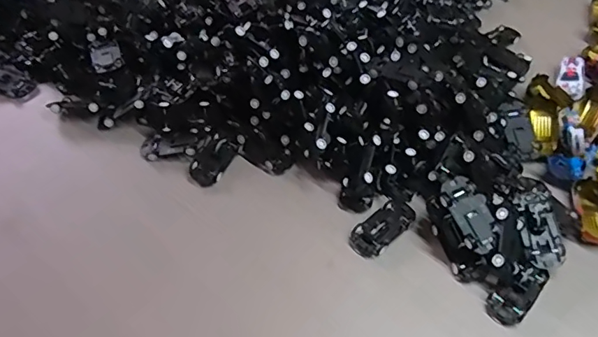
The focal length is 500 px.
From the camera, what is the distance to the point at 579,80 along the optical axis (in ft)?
1.80

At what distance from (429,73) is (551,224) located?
16.7cm

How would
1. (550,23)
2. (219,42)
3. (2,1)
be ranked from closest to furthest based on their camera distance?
(219,42) < (2,1) < (550,23)

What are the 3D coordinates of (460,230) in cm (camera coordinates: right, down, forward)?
(13.1, 5.0, 40.3)

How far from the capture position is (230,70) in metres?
0.48

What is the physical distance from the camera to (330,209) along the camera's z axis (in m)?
0.45

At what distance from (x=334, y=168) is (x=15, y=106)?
0.35 meters

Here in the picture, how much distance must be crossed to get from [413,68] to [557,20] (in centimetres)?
32.7

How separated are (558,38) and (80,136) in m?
0.58

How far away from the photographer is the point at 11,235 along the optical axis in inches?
17.54

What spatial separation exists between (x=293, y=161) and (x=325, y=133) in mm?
56

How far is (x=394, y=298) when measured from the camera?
0.40 m

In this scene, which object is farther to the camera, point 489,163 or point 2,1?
point 2,1

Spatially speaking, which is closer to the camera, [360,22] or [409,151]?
[409,151]

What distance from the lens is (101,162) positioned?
1.606 feet

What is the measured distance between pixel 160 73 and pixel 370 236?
0.29 m

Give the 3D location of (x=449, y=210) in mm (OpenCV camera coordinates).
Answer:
(123, 34, 407)

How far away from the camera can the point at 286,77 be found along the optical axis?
1.599 feet

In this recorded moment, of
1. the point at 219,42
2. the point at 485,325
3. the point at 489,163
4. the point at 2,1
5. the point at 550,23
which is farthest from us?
the point at 550,23

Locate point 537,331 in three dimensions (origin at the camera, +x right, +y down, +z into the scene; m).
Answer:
(0.185, 0.126, 0.385)

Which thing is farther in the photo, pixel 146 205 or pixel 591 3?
pixel 591 3

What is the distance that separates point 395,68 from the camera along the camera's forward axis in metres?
0.46

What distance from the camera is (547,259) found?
0.41 m
